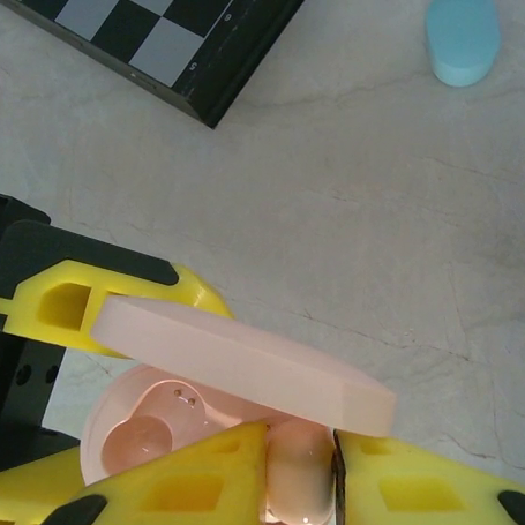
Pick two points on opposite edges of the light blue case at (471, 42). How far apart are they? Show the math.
Physical size ~ 4.3 cm
Endpoints: (427, 42), (500, 42)
Apparent size = 500 - 427 = 73 px
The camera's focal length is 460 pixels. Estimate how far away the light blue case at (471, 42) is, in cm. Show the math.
Depth = focal length * physical size / apparent size = 460 * 4.3 / 73 = 27.1 cm
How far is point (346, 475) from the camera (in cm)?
7.0
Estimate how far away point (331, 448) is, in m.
0.088
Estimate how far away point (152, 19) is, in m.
0.310
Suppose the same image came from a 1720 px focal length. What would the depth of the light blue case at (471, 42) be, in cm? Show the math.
Depth = focal length * physical size / apparent size = 1720 * 4.3 / 73 = 101.3 cm
